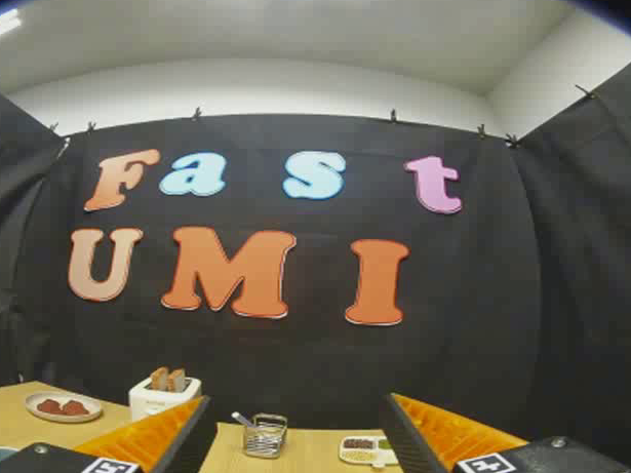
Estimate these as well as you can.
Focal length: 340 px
(1) How far away from the viewer does the white toaster located at (162, 395) sit? Answer in meters.
Solution: Estimated at 0.519 meters.
(2) Between pixel (112, 298) and the white toaster located at (162, 395), what's the distance? Answer in meters.
Solution: It's about 0.511 meters.
(3) i need the depth for pixel (62, 212)
Answer in meters.
Solution: Looks like 0.951 meters.
(4) Could you work out the distance between pixel (62, 212) and pixel (225, 238)? Answer in meters.
Solution: roughly 0.645 meters
(5) What depth would a depth sensor at the camera report for pixel (112, 298)? Answer in meters.
Solution: Approximately 0.880 meters.
